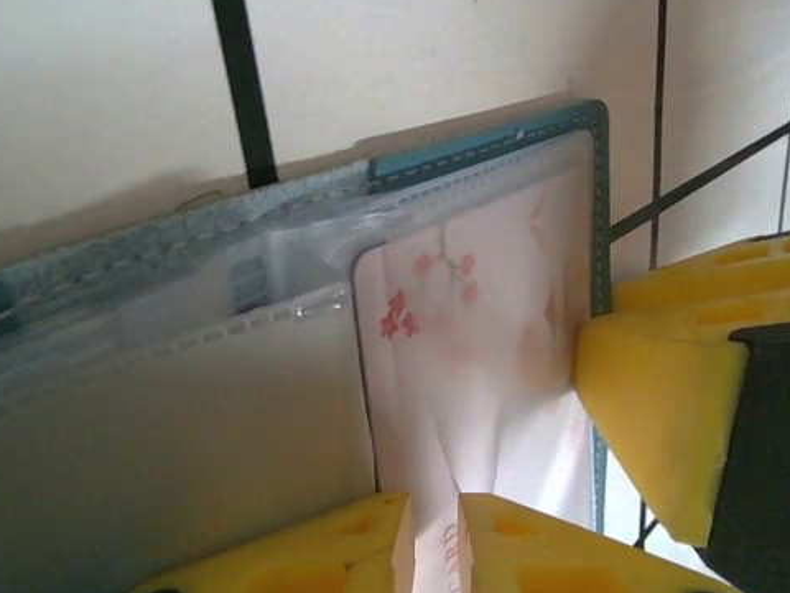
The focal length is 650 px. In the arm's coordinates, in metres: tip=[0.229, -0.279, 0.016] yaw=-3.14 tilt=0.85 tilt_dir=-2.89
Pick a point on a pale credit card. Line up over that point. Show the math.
Pale credit card: at (474, 331)
Where the gripper would land: (413, 513)
Error right in the picture ≈ 0.014 m
Error up in the picture ≈ 0.025 m
Picture right, in the arm's axes = (cos(yaw), sin(yaw)) = (cos(-3.14), sin(-3.14)) = (-1.000, -0.002)
Picture up, in the arm's axes = (-sin(yaw), cos(yaw)) = (0.002, -1.000)
Move = error right × picture right + error up × picture up = 0.014 × (-1.000, -0.002) + 0.025 × (0.002, -1.000) = (-0.014, -0.025) m
Goal = tip + move = (0.229, -0.279) + (-0.014, -0.025) = (0.215, -0.304) m
Distance to move = √((-0.014)² + (-0.025)²) = 0.029 m
Lined up before the move (within 0.02 m)? 0.029 ≥ 0.02, so no
